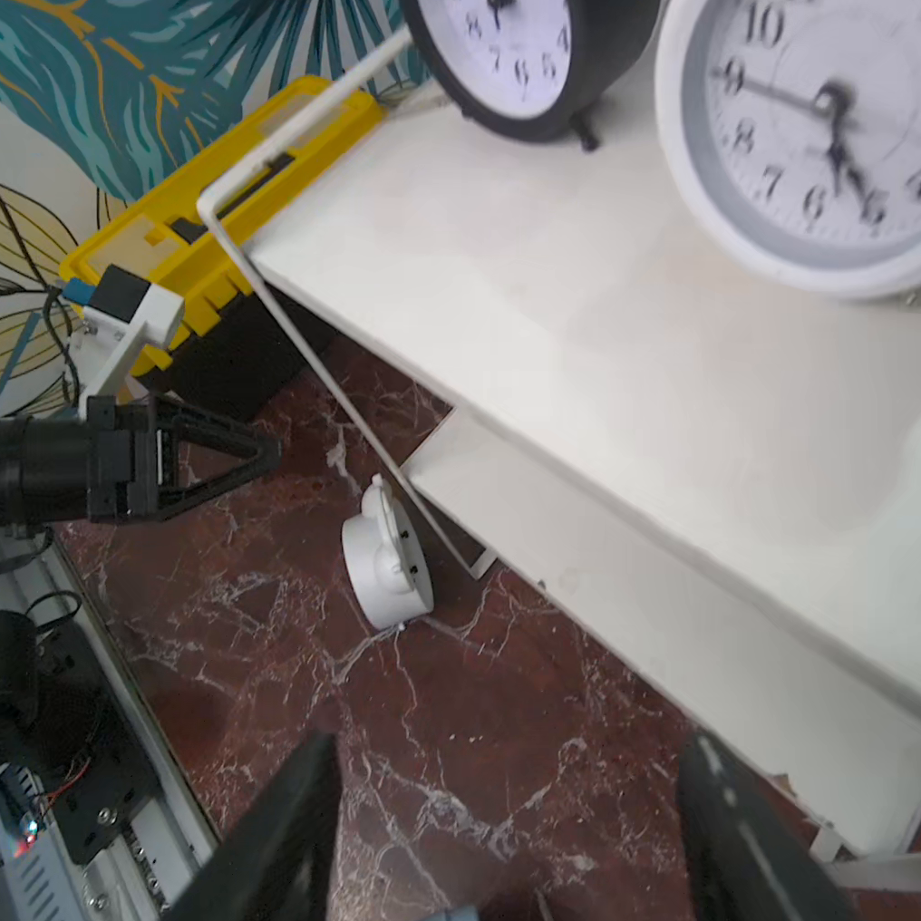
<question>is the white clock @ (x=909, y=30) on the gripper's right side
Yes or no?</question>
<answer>Yes</answer>
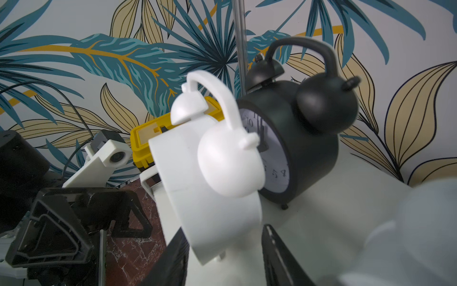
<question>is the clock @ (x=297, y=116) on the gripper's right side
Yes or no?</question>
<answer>Yes</answer>
